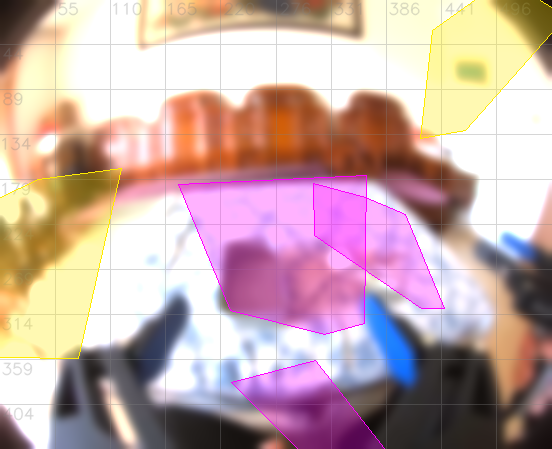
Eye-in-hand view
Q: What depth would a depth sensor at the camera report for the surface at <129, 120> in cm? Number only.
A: 125.6
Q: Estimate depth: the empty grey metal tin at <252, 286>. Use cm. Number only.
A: 45.0
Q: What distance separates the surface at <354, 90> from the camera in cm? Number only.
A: 133.9
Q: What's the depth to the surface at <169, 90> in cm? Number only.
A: 122.6
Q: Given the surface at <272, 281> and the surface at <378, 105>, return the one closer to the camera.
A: surface at <272, 281>
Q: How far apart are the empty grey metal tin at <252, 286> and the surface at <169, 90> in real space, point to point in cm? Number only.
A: 166.6
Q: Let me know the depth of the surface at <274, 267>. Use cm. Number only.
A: 50.0
